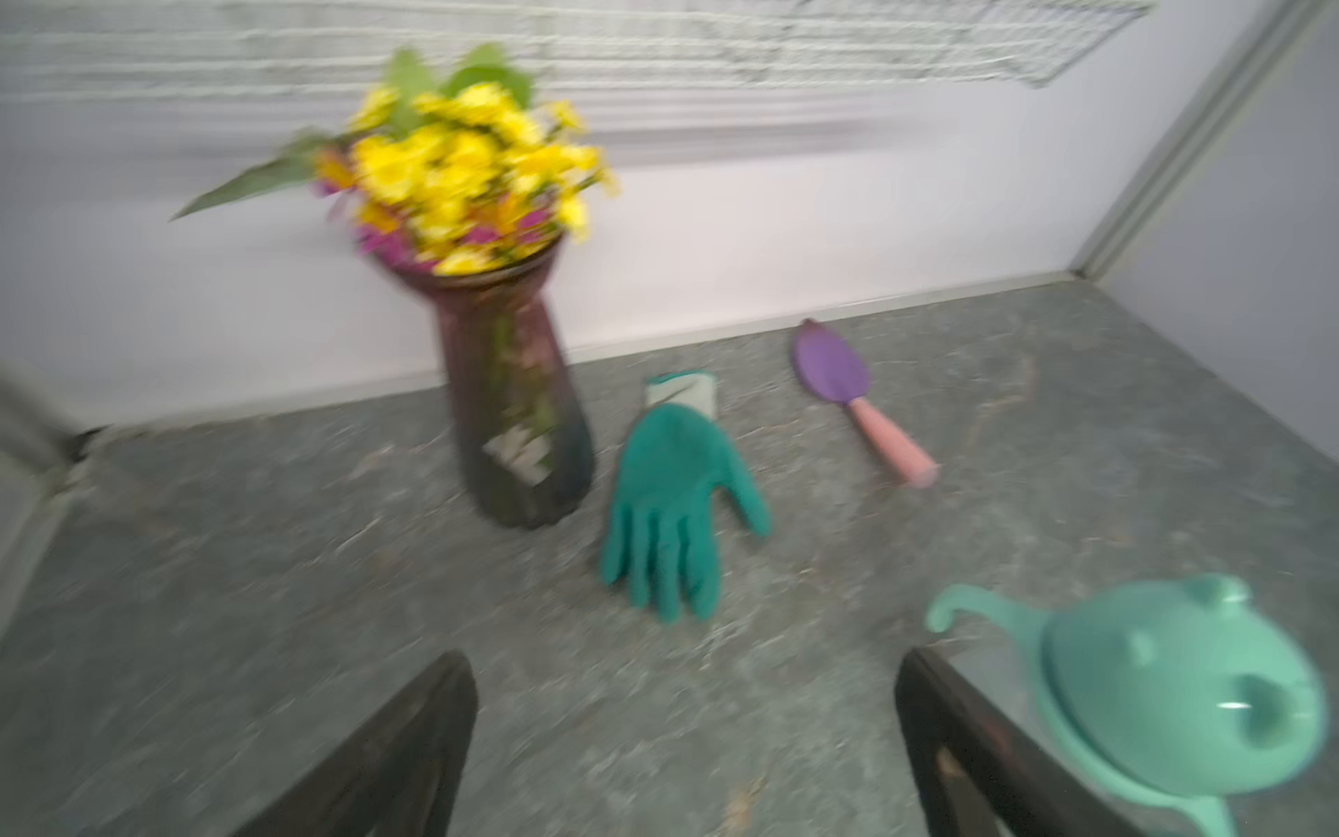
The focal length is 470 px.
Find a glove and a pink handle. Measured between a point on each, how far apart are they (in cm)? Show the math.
Glove: at (681, 457), depth: about 39.5 cm
Pink handle: at (904, 455), depth: about 40.1 cm
Gap in the image plane: about 19.0 cm
Depth gap = 40.1 - 39.5 = 0.6 cm
Distance = sqrt(gap in the image plane^2 + depth gap^2) = sqrt(19.0^2 + 0.6^2) = 19.0 cm
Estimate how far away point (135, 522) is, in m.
0.341
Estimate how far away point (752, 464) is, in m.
0.418
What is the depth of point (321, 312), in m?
0.398
